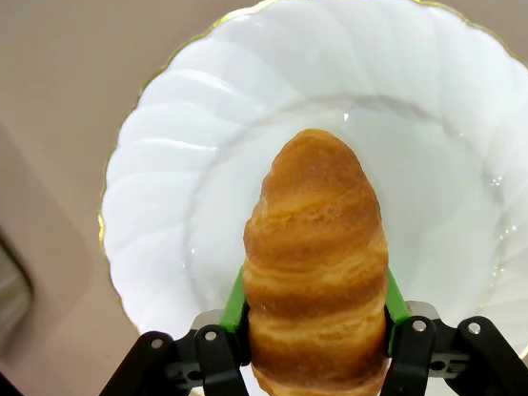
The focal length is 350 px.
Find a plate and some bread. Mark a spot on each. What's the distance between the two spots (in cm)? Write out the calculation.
Plate: pixel (176, 158), depth ≈ 13.3 cm
Bread: pixel (314, 245), depth ≈ 10.5 cm
Gap in the image plane ≈ 6.0 cm
Depth gap = 13.3 − 10.5 = 2.8 cm
Straight-line distance = √(gap in the image plane² + depth gap²) = √(6.0² + 2.8²) = 6.6 cm
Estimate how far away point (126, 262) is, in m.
0.15
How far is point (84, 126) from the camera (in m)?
0.14
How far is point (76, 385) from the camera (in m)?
0.22
